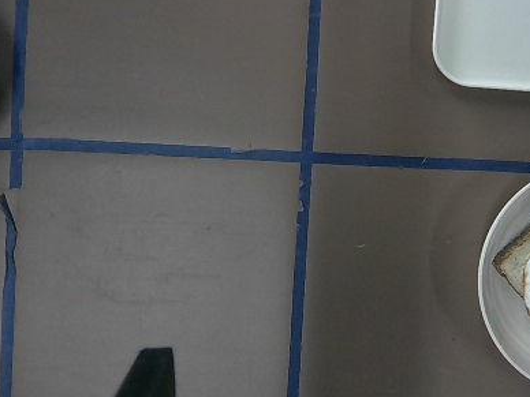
What's the distance between the gripper's fingertips and the plate at (503, 285) (cm)? Roughly is fine.
Answer: 42 cm.
